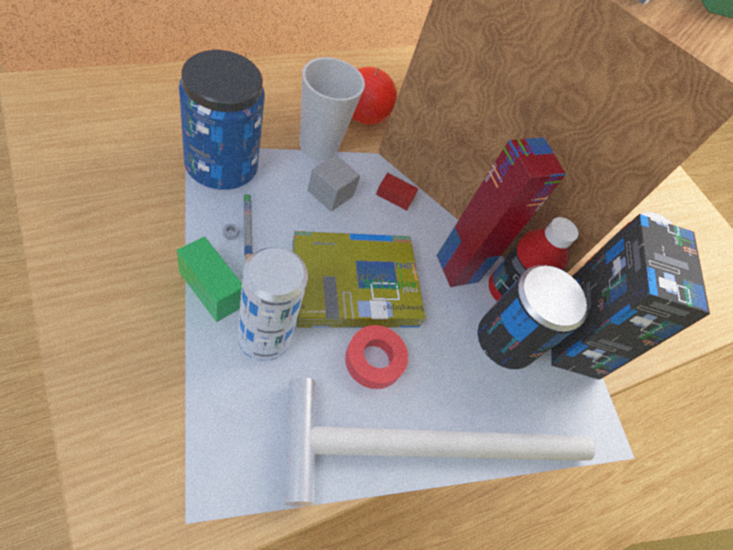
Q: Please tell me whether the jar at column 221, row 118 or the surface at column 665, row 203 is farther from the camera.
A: surface at column 665, row 203
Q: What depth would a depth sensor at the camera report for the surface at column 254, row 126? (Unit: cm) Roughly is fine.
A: 57
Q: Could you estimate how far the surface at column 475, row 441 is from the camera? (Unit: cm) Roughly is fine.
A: 52
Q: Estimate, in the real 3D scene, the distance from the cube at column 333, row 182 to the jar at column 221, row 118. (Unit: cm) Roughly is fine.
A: 15
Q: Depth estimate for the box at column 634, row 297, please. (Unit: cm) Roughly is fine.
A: 50
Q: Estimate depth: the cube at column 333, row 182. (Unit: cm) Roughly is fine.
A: 63
